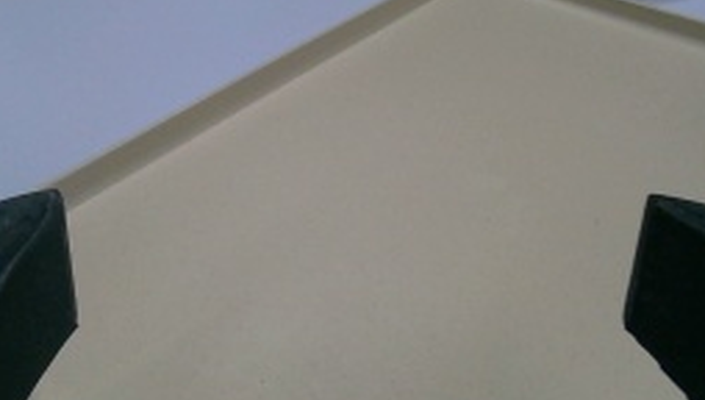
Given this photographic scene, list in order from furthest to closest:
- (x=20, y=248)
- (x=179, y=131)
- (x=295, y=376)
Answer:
(x=179, y=131), (x=295, y=376), (x=20, y=248)

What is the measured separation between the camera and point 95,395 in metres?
0.180

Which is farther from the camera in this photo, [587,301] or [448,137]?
[448,137]

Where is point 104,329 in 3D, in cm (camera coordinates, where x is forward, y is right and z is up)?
(19.8, -8.4, -4.4)

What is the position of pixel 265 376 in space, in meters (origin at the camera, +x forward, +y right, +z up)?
(0.191, -0.028, -0.056)

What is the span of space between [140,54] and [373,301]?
0.695ft

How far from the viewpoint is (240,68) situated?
1.077ft

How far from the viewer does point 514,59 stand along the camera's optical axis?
1.115 ft

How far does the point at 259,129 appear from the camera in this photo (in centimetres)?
28.3

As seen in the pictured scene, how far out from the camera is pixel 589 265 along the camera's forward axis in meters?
0.234

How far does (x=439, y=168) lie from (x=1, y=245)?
0.218 metres

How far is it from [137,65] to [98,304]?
167 millimetres

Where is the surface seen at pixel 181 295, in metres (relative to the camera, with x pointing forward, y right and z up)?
(0.211, -0.061, -0.034)

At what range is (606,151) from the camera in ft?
0.934

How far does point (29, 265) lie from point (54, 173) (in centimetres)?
20.7

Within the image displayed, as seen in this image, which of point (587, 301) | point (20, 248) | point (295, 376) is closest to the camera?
point (20, 248)

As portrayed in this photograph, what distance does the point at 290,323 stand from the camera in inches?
8.10

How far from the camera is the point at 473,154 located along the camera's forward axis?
0.279 m

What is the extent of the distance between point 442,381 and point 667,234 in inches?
4.67

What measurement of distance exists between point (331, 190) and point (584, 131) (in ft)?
0.418

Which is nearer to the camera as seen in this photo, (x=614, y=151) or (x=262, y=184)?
(x=262, y=184)

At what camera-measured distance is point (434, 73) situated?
12.82 inches
